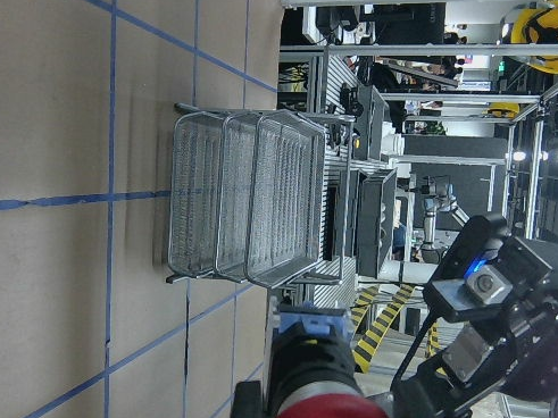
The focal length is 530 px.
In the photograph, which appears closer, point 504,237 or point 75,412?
point 504,237

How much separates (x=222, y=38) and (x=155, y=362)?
0.602 m

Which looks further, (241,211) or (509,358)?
(241,211)

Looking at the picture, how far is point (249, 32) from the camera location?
113.5 cm

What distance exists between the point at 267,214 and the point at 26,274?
17.02 inches

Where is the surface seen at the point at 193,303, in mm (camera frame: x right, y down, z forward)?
(-157, 175, 971)

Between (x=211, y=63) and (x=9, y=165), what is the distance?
51.3cm

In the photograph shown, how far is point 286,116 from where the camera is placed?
0.837 m

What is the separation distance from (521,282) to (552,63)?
179.3 centimetres

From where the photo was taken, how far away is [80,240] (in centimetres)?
64.6

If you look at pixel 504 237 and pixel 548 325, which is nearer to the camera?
pixel 548 325

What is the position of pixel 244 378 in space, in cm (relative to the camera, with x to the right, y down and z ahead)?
(-8.3, 41.5, 127.9)

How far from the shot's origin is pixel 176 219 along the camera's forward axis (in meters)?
0.847

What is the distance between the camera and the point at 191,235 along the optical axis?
0.856 meters

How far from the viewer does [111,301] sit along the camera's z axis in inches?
28.42

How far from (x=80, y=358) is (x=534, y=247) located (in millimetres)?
560

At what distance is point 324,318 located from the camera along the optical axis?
180 millimetres

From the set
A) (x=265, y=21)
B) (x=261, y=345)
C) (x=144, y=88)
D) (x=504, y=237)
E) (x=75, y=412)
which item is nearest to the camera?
(x=504, y=237)

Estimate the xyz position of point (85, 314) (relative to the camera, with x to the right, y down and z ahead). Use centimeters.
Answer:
(-24.5, 13.3, 66.8)

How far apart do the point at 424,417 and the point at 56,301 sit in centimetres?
57.6

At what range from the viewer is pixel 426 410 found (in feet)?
0.402

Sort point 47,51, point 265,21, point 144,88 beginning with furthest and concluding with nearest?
point 265,21 > point 144,88 > point 47,51

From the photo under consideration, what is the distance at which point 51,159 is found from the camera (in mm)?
591
